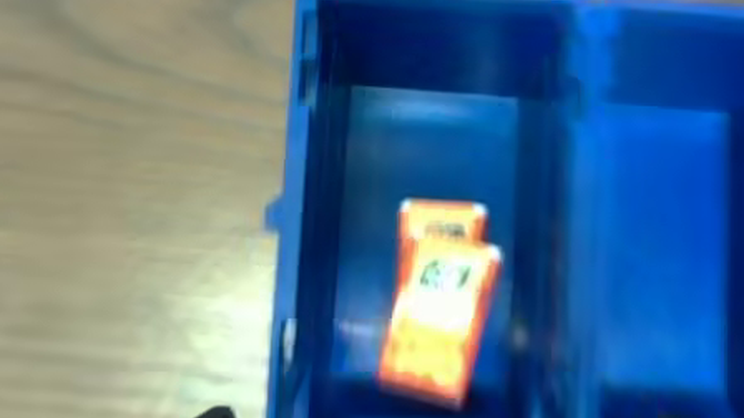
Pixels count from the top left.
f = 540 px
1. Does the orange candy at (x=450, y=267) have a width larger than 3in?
nope
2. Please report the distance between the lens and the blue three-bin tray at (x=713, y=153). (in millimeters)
I'd estimate 271mm.
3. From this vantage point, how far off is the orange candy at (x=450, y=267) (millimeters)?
211mm or so.
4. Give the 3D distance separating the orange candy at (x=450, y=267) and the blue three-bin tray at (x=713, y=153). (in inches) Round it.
My estimate is 6in.
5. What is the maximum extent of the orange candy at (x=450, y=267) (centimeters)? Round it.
Approximately 6cm.
